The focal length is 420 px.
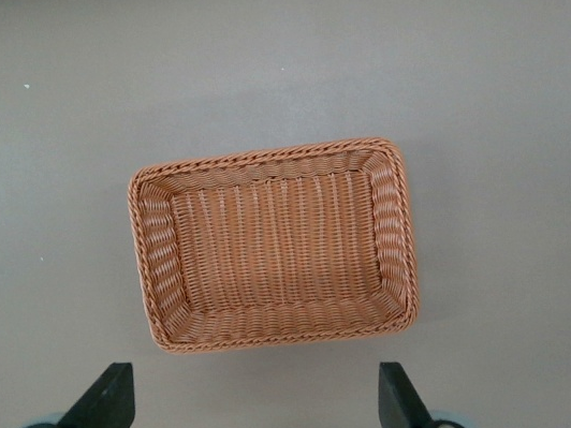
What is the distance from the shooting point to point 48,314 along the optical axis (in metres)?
0.60

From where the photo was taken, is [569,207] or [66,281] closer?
[569,207]

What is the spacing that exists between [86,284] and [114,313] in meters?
0.06

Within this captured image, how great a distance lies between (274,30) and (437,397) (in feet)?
1.82

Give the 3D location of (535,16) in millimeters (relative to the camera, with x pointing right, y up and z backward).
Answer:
(324, 256, -537)

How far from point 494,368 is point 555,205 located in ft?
0.79

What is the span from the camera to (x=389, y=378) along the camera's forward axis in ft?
0.45

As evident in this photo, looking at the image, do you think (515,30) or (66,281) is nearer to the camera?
(515,30)

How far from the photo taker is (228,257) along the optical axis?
1.897 ft

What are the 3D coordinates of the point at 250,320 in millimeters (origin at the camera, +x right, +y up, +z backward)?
(-48, -144, -564)

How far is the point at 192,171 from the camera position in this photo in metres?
0.52

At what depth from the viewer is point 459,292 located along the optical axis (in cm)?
57.2

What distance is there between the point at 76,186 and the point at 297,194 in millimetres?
313

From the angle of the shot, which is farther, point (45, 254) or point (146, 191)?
point (45, 254)

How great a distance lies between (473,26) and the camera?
54.2 centimetres

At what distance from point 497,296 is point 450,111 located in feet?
0.86

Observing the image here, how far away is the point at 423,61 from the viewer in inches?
21.61

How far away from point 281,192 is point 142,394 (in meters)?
0.36

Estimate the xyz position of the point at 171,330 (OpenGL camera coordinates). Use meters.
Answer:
(-0.151, -0.155, -0.547)

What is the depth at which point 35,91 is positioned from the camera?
22.70 inches

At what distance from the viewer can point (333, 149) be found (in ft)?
1.63
